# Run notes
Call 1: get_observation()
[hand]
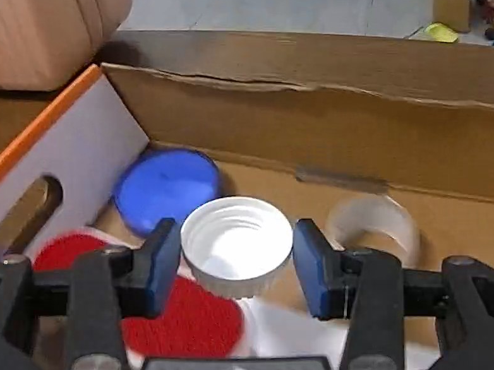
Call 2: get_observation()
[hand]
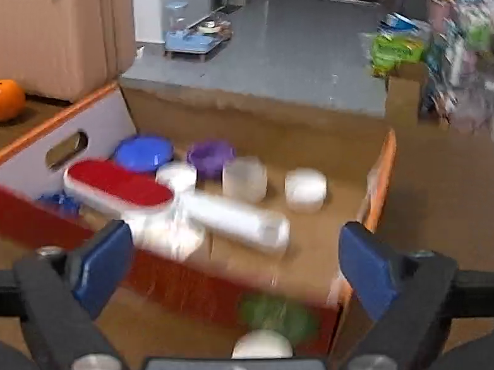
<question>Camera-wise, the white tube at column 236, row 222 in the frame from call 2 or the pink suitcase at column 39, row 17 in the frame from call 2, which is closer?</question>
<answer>white tube</answer>
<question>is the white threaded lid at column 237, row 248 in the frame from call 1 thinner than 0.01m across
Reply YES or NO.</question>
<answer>NO</answer>
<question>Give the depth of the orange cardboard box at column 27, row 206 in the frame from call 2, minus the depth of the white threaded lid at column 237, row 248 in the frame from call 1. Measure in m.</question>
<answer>0.213</answer>
